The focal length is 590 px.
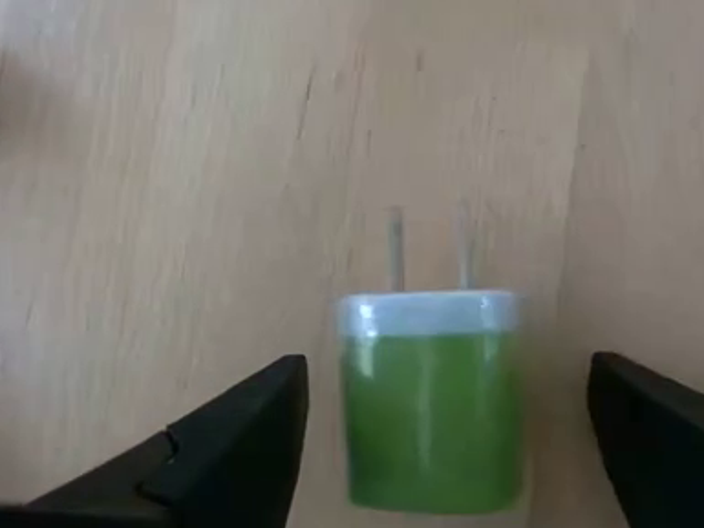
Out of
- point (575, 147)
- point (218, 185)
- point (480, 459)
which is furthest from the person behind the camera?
point (218, 185)

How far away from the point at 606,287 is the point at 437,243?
34mm

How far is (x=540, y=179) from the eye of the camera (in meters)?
0.115

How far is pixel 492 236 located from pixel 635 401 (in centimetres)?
4.4

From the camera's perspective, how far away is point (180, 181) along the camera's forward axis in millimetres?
138

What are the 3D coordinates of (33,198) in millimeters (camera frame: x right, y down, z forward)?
(-76, -16, 148)

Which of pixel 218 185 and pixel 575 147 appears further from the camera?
pixel 218 185

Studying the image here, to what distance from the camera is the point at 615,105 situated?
11.3cm

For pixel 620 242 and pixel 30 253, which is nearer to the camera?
pixel 620 242

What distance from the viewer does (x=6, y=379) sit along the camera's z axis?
145 mm

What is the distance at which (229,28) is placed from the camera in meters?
0.139

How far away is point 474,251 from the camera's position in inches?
4.63

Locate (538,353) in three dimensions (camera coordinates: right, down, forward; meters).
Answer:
(0.036, 0.017, 0.112)

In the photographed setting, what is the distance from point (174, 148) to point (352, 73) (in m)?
0.044

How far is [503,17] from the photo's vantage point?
0.121 m

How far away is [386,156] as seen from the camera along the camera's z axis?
0.410 ft

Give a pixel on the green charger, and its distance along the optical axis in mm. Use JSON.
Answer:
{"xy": [434, 399], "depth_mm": 93}

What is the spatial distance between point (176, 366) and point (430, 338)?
0.066 m
